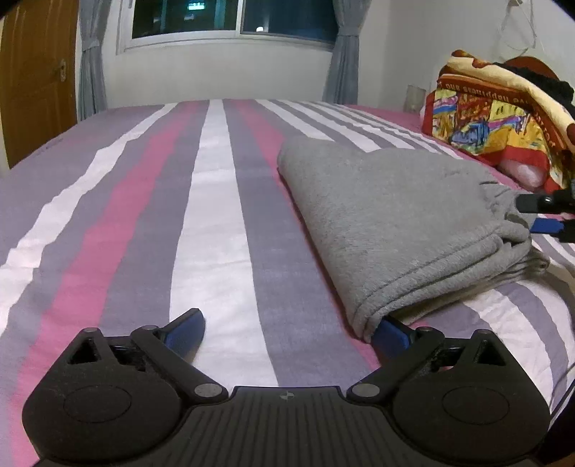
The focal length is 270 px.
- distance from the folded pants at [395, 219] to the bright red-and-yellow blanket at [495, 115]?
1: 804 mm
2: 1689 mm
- 1
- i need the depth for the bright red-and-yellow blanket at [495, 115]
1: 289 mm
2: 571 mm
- 2
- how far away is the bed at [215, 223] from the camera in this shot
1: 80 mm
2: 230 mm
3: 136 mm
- 2
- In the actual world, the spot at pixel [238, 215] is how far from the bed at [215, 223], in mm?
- 23 mm
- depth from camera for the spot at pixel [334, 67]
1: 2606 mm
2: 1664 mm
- 2
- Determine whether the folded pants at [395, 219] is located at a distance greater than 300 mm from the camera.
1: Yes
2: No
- 2
